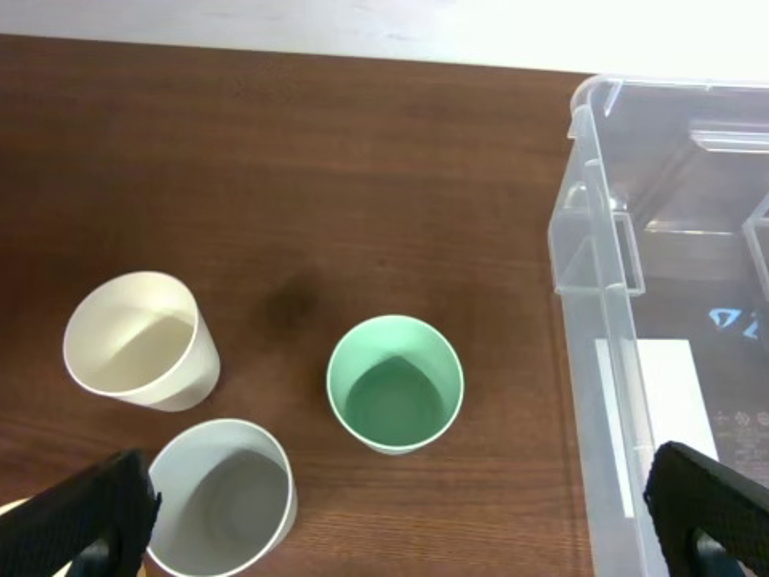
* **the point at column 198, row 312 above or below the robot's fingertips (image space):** Above
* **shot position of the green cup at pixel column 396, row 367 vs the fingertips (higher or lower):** Higher
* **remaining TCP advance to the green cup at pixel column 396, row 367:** 22.9 centimeters
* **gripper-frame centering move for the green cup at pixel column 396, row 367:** Left 0.6 centimeters, down 13.4 centimeters
